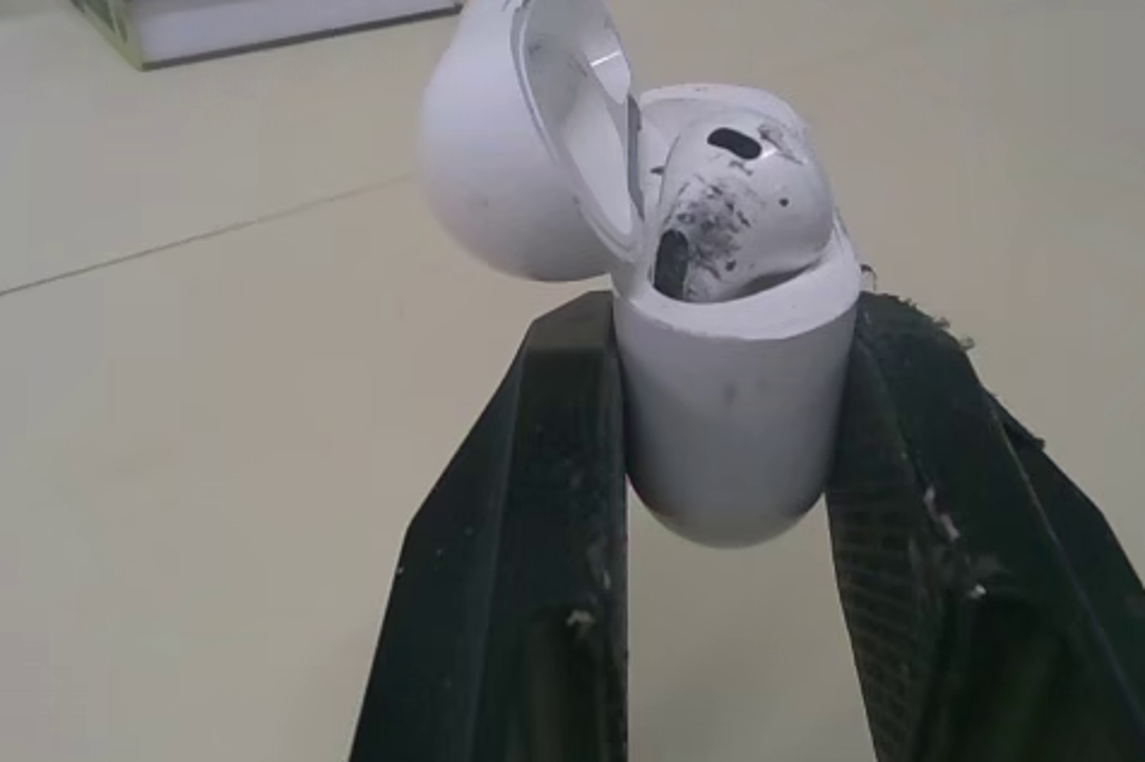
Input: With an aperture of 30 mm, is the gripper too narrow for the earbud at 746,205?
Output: no
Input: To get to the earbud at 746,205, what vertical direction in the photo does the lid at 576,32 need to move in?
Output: down
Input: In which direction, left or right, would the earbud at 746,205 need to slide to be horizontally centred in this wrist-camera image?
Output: left
